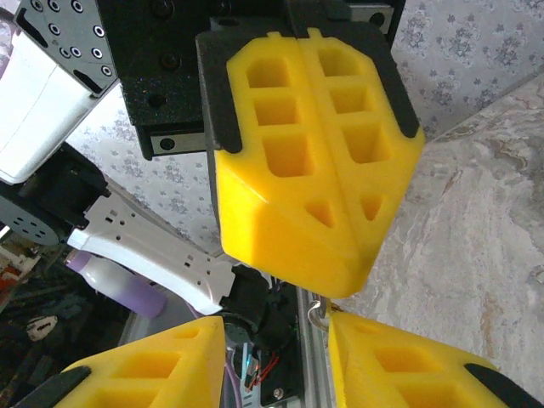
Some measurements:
(1) Which is the closer of the two, pixel [243, 198] or pixel [48, 106]? Answer in a sentence.
Solution: Out of pixel [243, 198] and pixel [48, 106], closest to the camera is pixel [243, 198].
(2) Estimate the distance from the camera to pixel [123, 271]. In centimetres, please. Answer in a sentence.
Solution: From where the picture was taken, pixel [123, 271] is about 72.4 centimetres away.
(3) What distance is pixel [412, 329] from the camera at (centimetres)? Answer in a sentence.
Solution: The image puts pixel [412, 329] at a depth of 40.0 centimetres.
(4) What's the distance to pixel [132, 18] from the camera position (centimetres)? Answer in a sentence.
Solution: The image puts pixel [132, 18] at a depth of 9.1 centimetres.
(5) Depth reading at pixel [200, 246] (centimetres)? Answer in a sentence.
Solution: The distance from the camera to pixel [200, 246] comes out to 84.5 centimetres.
(6) 3.3 centimetres — is pixel [451, 388] closer than that to the camera? Write 1 for yes and 0 for no.
Solution: 0
(7) Pixel [243, 198] and pixel [200, 246]: distance (centimetres)? Answer in a sentence.
Solution: Going straight from pixel [243, 198] to pixel [200, 246] covers 80.2 centimetres.
